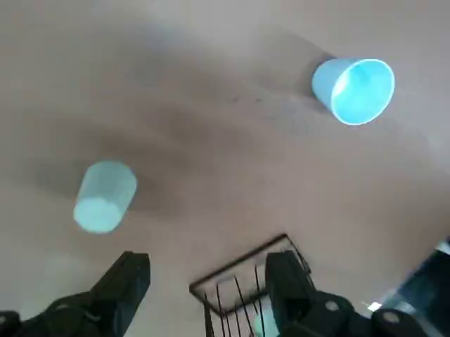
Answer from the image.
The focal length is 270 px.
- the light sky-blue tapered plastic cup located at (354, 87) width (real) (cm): 9.4
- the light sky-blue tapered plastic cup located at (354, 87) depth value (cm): 36.8
